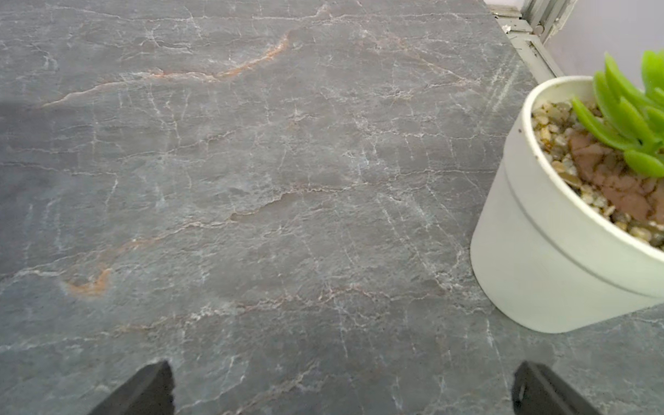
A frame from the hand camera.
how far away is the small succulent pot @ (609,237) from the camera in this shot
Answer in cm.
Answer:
Approximately 11.8 centimeters.
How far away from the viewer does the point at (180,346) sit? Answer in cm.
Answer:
Approximately 16.5 centimeters.
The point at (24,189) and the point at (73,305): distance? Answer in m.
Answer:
Approximately 0.076 meters.
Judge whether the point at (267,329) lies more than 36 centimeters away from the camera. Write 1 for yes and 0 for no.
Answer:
0
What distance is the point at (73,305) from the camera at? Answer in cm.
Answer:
Approximately 16.9 centimeters.
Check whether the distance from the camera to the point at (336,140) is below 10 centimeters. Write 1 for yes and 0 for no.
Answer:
0
